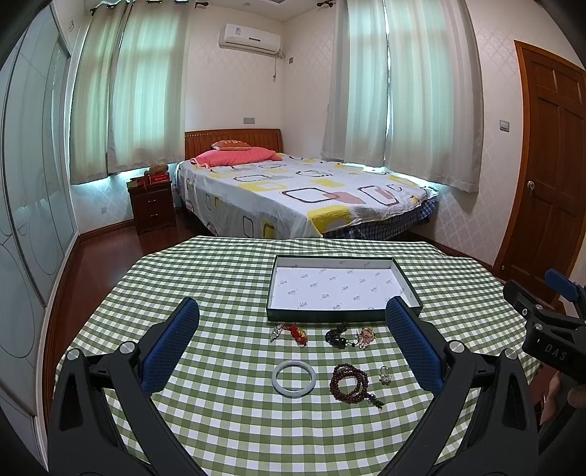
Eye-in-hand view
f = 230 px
Work out how far the surface at (114, 249) is from the camera's viewpoint. Use a full sentence.
Answer: The distance between the lens and the surface at (114, 249) is 1.607 meters.
From the camera, how far is the surface at (257, 408)? Use a full sentence.
Answer: The surface at (257, 408) lies at roughly 0.254 meters from the camera.
If you measured from the camera, how much farther would the surface at (389, 244) be than the surface at (261, 281)? Use a full sentence.
Answer: Behind the surface at (261, 281), at a greater camera distance, sits the surface at (389, 244), by 0.250 meters.
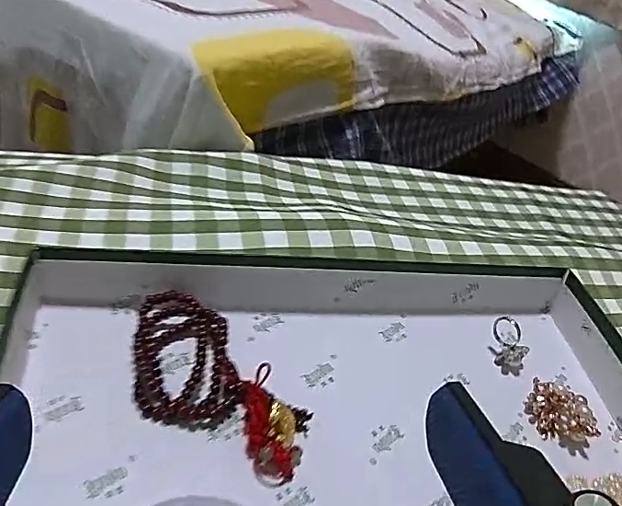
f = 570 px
Work out how far the surface at (56, 328) is from the camera's viewpoint. Use a full sentence.
Answer: The distance between the lens and the surface at (56, 328) is 0.265 meters.
From the camera, how far is the surface at (84, 387)? Use a full sentence.
Answer: The surface at (84, 387) lies at roughly 0.242 meters from the camera.
If you measured from the camera, how much farther would the surface at (407, 115) be than the surface at (402, 211)? Use a full sentence.
Answer: Behind the surface at (402, 211), at a greater camera distance, sits the surface at (407, 115), by 0.309 meters.
